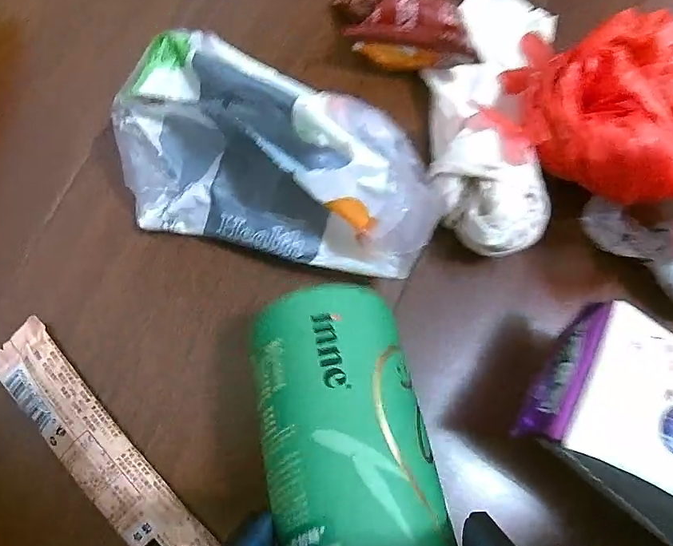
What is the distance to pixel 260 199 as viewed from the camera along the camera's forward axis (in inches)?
7.85

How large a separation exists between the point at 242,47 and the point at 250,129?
0.236 feet

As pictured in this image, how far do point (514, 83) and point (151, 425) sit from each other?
0.191 meters

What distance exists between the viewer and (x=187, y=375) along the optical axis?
0.206 meters

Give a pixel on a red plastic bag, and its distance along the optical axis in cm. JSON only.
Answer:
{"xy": [655, 105], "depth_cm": 19.9}

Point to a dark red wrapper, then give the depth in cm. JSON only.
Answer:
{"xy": [400, 21], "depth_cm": 22.7}

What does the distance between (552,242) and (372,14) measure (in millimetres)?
118

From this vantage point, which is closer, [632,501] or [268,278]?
[632,501]

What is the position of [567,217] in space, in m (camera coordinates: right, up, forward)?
(0.094, 0.025, 0.236)

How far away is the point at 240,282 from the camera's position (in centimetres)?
21.6

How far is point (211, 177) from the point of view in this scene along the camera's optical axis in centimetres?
20.0

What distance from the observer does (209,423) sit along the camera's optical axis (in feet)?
0.664

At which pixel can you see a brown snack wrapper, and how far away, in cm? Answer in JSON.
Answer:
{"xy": [88, 441], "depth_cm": 19.4}

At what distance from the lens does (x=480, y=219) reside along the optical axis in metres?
0.201

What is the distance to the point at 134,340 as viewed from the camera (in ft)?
0.681

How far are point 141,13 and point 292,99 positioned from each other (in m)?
0.107

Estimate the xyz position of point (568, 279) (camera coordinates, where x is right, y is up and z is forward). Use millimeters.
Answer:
(92, -1, 230)

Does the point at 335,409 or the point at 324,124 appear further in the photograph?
the point at 324,124

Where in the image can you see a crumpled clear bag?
(264, 161)

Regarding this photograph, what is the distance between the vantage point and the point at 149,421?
20.1cm

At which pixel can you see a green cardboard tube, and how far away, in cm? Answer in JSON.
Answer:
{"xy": [360, 480], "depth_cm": 12.9}

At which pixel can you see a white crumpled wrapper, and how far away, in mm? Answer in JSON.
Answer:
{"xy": [487, 169], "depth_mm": 201}

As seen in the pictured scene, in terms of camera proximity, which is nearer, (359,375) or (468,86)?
(359,375)
